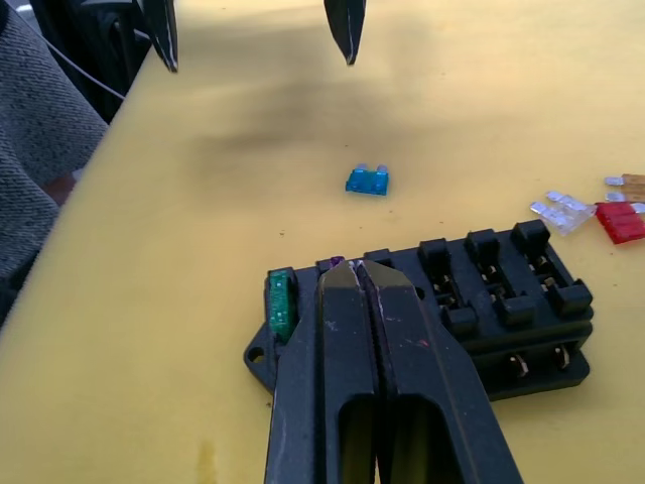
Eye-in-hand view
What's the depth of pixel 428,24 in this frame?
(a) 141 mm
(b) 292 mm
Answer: b
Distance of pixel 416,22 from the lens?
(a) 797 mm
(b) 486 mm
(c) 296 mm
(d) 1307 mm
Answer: c
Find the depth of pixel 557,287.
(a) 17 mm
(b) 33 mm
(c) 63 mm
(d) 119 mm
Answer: d
